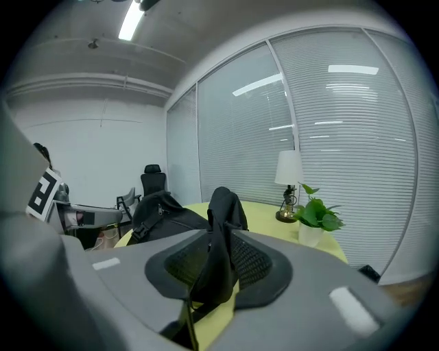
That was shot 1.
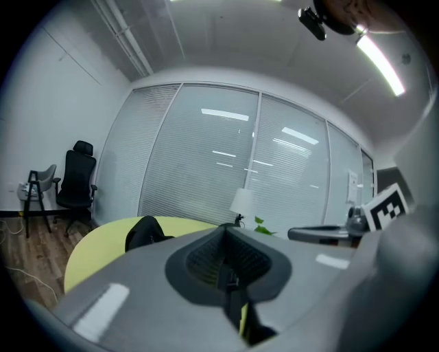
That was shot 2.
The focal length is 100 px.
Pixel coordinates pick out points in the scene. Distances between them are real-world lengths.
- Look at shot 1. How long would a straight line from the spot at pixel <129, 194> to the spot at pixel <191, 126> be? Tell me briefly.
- About 1.58m.
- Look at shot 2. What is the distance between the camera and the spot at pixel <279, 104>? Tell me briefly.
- Looks like 1.10m.
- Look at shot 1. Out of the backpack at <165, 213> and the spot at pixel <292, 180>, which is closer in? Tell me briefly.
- The backpack at <165, 213>, by the look of it.
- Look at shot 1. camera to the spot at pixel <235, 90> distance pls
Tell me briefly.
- It's roughly 0.89m from the lens.
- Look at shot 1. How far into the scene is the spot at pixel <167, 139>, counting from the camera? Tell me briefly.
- Maybe 2.00m.
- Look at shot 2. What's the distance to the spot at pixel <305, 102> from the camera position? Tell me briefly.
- The camera is 1.10m from the spot at pixel <305, 102>.
